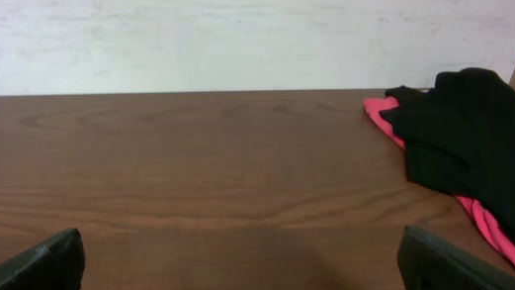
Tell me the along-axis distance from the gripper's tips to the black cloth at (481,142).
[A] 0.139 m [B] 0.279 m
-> [B] 0.279 m
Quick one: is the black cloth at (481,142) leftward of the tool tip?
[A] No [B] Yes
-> [A] No
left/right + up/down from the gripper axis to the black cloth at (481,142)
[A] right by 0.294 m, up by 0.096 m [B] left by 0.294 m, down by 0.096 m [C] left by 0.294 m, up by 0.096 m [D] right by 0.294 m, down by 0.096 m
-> [D] right by 0.294 m, down by 0.096 m
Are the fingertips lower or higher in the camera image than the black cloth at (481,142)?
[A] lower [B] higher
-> [A] lower
